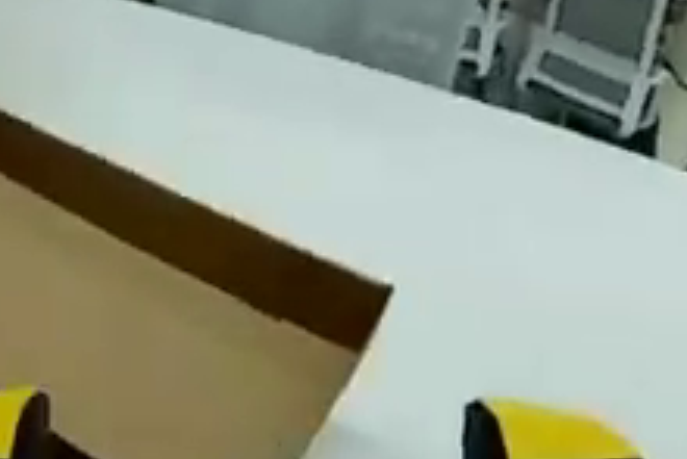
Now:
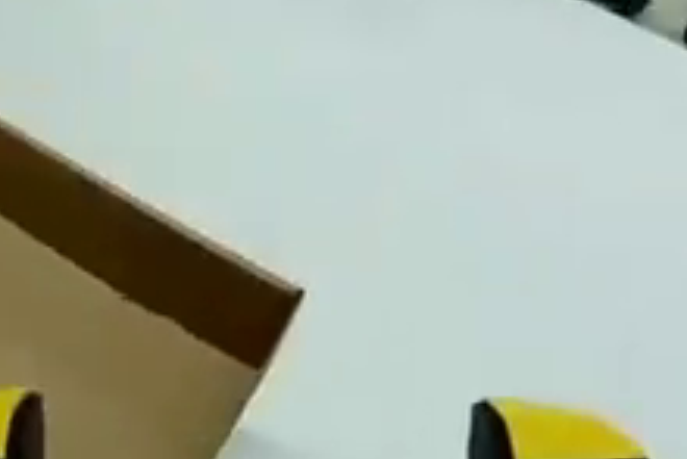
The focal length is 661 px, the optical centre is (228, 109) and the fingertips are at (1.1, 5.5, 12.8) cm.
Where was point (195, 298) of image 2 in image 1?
[302, 299]
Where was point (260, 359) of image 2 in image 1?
[359, 343]
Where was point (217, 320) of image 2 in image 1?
[321, 314]
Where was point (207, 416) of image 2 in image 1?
[314, 391]
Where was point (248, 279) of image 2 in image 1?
[348, 279]
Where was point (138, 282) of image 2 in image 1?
[260, 293]
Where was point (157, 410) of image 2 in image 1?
[270, 391]
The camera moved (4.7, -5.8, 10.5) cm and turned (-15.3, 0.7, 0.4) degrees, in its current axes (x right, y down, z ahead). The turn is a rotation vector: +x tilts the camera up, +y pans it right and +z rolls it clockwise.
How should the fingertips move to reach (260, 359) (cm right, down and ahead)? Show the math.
In image 1: (359, 343)
Lens distortion: large, but it has little effect on this depth
Without the rotation = (359, 343) rotated by (15.3, -0.7, -0.4) degrees = (345, 156)
Disparity in y = 156 - 359 = -203 px
Pixels from centre = 156 - 109 = 47 px
Depth = (focal length * move down - pixels from centre * move ahead) / disparity = (661 * (-5.8) - 47 * 10.5) / (-203) = (-3833.8 - 493.5) / (-203) = -4327.3 / (-203) = 21.3 cm
Right of the camera ~ 1.1 cm
Down from the camera ~ 8.5 cm
Offset = (right, down, depth) - fingertips = (1.1, 8.5, 21.3) - (1.1, 5.5, 12.8) = (0.0, 3.0, 8.5) cm
Between the fingers? no
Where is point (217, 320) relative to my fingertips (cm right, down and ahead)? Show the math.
In image 1: (321, 314)
Lens distortion: small
Without the rotation = (321, 314) rotated by (15.3, -0.7, -0.4) degrees = (310, 131)
Disparity in y = 131 - 320 = -189 px
Pixels from centre = 131 - 109 = 22 px
Depth = (focal length * move down - pixels from centre * move ahead) / disparity = (661 * (-5.8) - 22 * 10.5) / (-189) = (-3833.8 - 231) / (-189) = -4064.8 / (-189) = 21.5 cm
Right of the camera ~ -0.4 cm
Down from the camera ~ 7.1 cm
Offset = (right, down, depth) - fingertips = (-0.4, 7.1, 21.5) - (1.1, 5.5, 12.8) = (-1.5, 1.6, 8.7) cm
Between the fingers? no
